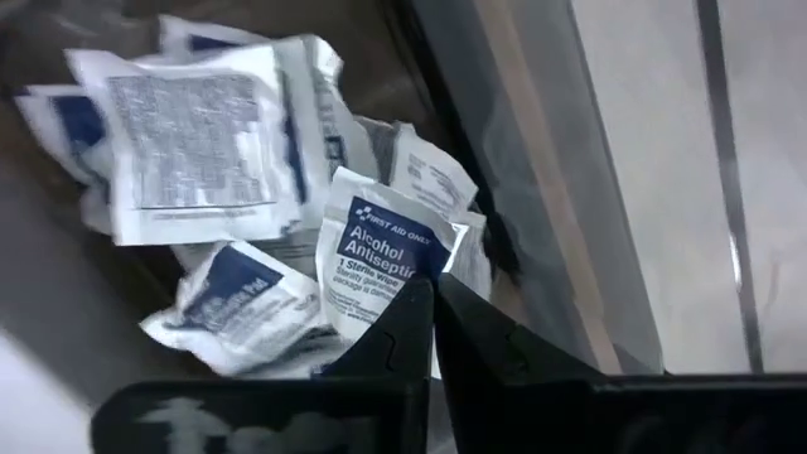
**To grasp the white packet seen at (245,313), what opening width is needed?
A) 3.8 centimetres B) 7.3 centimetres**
A)

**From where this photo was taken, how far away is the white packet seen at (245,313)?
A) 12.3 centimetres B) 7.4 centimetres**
A)

